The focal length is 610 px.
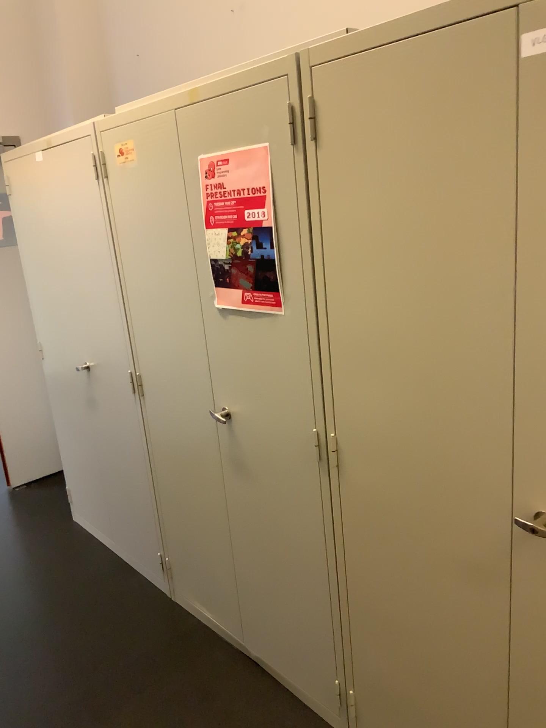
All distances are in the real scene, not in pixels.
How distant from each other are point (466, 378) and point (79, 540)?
8.07 ft

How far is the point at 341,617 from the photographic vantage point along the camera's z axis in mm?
1704

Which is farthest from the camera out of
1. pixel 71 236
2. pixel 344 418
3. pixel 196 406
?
pixel 71 236

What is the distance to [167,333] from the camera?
2.06 m

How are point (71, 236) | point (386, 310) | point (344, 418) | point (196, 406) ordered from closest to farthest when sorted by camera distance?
point (386, 310) < point (344, 418) < point (196, 406) < point (71, 236)

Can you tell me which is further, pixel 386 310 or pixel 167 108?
pixel 167 108

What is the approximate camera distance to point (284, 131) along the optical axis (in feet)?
4.63

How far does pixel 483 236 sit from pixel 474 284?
0.09m

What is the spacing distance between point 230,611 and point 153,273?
124 cm

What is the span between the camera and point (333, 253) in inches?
54.8

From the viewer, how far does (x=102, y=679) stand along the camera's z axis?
2143 millimetres

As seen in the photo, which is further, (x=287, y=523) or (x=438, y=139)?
(x=287, y=523)

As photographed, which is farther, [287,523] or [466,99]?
[287,523]

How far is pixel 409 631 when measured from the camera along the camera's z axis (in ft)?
4.93

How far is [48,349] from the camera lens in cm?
299

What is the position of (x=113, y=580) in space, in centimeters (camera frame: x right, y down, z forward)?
(-70, 100, 270)

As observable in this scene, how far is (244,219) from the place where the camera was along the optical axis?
160cm

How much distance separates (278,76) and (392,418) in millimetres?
821

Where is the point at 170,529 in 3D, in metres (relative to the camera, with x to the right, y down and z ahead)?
(-0.40, 0.69, 2.40)

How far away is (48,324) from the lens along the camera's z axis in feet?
9.55

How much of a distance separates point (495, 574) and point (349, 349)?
572mm

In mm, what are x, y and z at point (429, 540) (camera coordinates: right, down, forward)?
(359, 420, 1382)

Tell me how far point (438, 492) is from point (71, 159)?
5.99 feet
